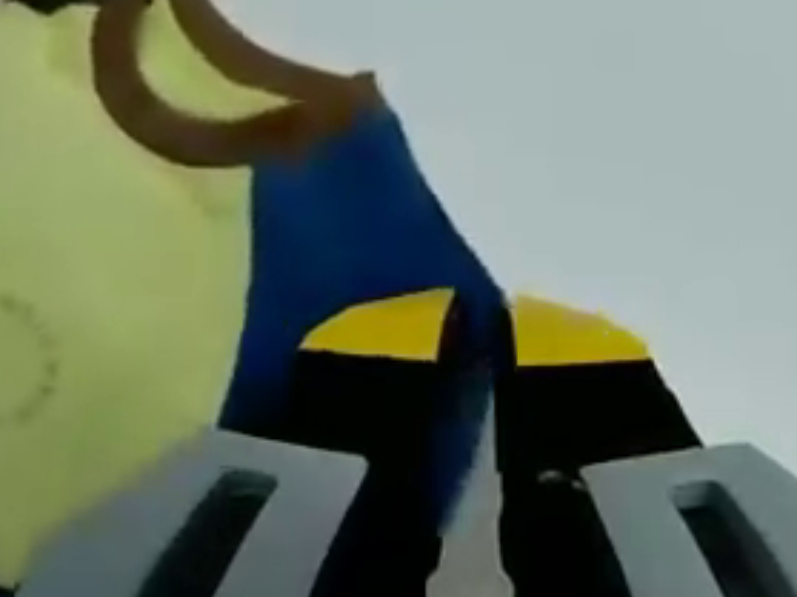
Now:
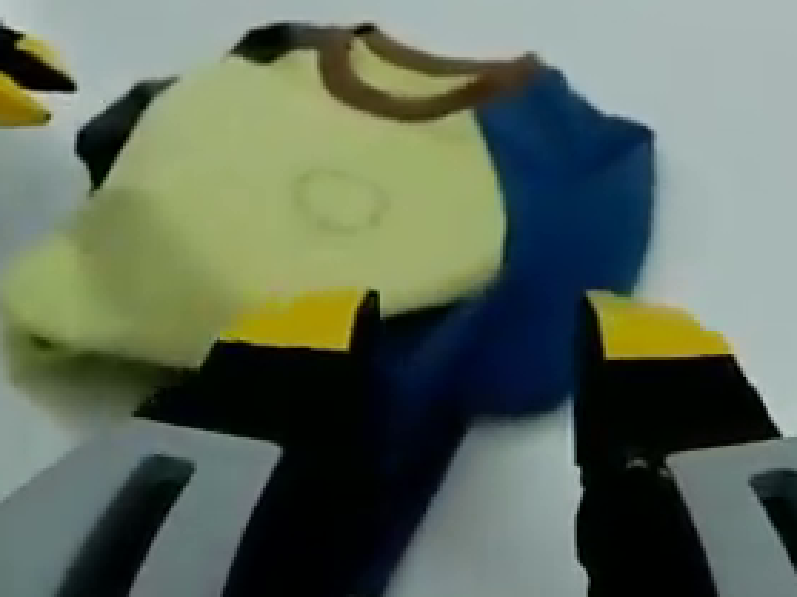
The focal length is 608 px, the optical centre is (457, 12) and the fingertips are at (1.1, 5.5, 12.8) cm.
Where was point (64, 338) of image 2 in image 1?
out of view
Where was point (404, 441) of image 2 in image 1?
out of view
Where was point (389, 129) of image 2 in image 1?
[147, 168]
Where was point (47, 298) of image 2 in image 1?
out of view
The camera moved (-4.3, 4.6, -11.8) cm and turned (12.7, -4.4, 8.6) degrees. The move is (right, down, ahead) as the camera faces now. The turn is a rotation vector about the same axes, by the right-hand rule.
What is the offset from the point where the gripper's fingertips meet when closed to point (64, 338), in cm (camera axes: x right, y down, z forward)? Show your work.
Same point in image 1: out of view, so can't triangulate
Depth by eye ≈ 15.1 cm
Right of the camera ≈ -13.2 cm
Down from the camera ≈ 11.0 cm
From the fingertips = (right, down, depth) - fingertips = (-13.2, 11.0, 15.1) - (1.1, 5.5, 12.8) = (-14.3, 5.5, 2.3) cm
If I closed now, would that point be between the fingertips? no
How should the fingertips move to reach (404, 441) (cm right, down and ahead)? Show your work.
Same point in image 1: out of view, so can't triangulate
Depth by eye ≈ 13.7 cm
Right of the camera ≈ -1.5 cm
Down from the camera ≈ 11.8 cm
From the fingertips = (right, down, depth) - fingertips = (-1.5, 11.8, 13.7) - (1.1, 5.5, 12.8) = (-2.6, 6.3, 0.9) cm
If I closed now, would that point be between the fingertips? no
